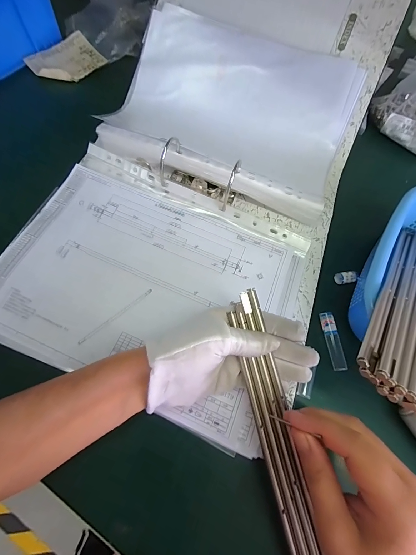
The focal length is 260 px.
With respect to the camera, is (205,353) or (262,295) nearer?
(205,353)

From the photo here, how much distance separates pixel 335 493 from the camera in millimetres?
184

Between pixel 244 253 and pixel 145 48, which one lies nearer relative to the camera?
pixel 244 253

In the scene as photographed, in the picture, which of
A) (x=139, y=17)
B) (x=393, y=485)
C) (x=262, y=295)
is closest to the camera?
(x=393, y=485)

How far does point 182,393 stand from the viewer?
21.6cm

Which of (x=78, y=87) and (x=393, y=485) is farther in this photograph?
(x=78, y=87)

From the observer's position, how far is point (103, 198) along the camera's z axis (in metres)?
0.32

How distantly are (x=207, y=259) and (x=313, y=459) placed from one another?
7.74 inches

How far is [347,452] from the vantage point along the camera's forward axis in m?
0.18

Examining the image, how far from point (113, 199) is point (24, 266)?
12.5 cm

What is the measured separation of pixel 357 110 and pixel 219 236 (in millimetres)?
273

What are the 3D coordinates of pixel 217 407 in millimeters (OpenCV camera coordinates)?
(8, 119, 258)

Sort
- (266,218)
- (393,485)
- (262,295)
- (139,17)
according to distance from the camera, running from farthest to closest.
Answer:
(139,17) → (266,218) → (262,295) → (393,485)

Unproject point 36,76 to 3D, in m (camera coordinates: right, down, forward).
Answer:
(-0.271, -0.317, 0.374)

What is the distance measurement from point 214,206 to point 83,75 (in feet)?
1.07

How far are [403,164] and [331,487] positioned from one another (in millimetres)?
445

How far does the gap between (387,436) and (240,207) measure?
300mm

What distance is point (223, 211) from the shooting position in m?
0.32

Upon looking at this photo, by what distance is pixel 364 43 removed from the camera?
34.3cm

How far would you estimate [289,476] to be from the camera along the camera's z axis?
0.758ft

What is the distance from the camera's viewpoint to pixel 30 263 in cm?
27.8

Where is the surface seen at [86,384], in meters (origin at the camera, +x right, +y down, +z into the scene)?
(-0.096, 0.083, 0.211)

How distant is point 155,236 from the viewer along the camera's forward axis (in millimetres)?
311
